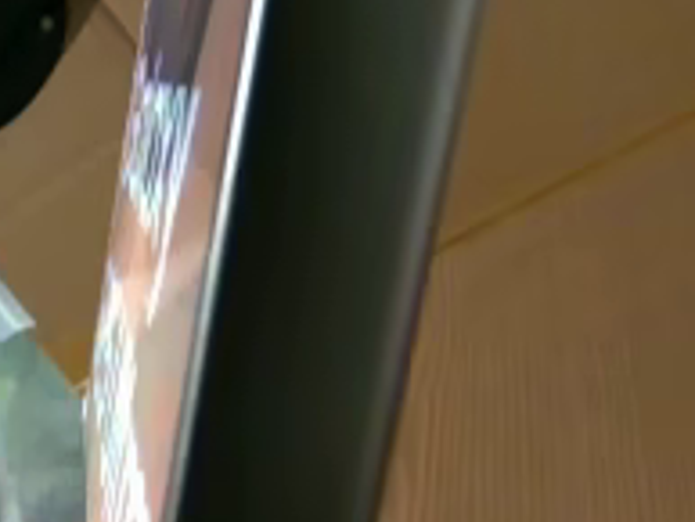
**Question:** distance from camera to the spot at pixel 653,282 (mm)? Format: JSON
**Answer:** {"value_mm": 603}

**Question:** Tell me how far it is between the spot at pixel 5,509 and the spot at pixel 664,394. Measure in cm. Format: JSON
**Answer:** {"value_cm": 62.1}

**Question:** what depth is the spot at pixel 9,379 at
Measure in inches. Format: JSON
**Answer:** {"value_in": 35.3}

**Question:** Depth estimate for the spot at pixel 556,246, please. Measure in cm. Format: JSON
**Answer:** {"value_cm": 70.0}

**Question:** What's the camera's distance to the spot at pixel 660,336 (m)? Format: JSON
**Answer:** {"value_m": 0.562}

